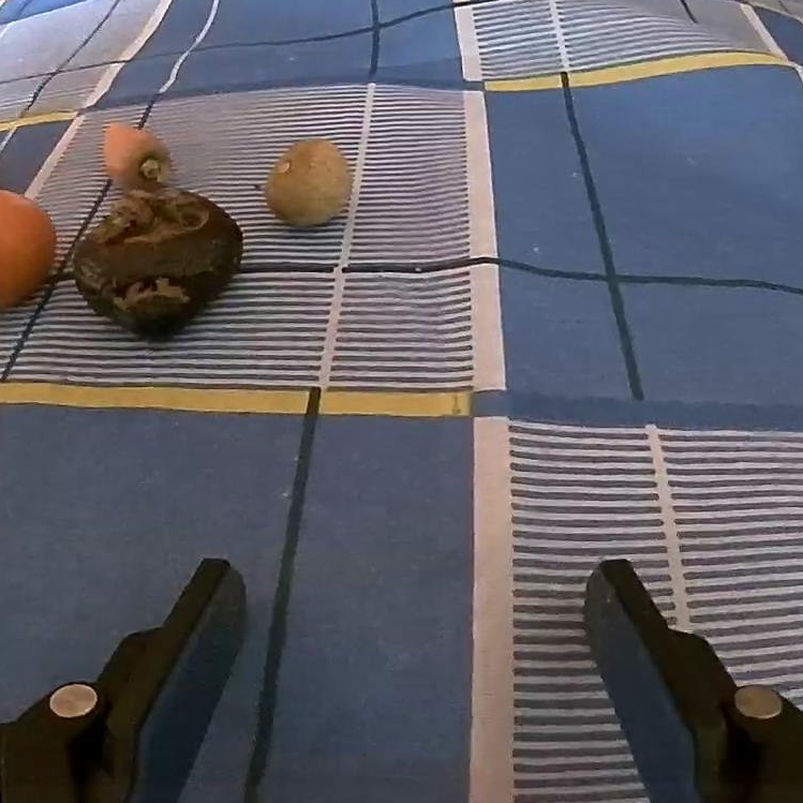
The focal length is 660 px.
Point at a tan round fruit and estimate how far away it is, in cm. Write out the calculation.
Pixel: (311, 178)
Edge pixels: (277, 217), (341, 152)
Apparent span = √((341 − 277)² + (217 − 152)²) = 91 px
True span ≈ 2.6 cm
Depth = focal length × true span ÷ apparent span = 660 × 2.6 ÷ 91 = 18.9 cm
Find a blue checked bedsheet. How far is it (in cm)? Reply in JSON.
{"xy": [704, 270], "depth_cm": 17.7}
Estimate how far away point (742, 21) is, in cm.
28.7
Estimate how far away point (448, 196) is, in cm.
19.8
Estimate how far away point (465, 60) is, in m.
0.248
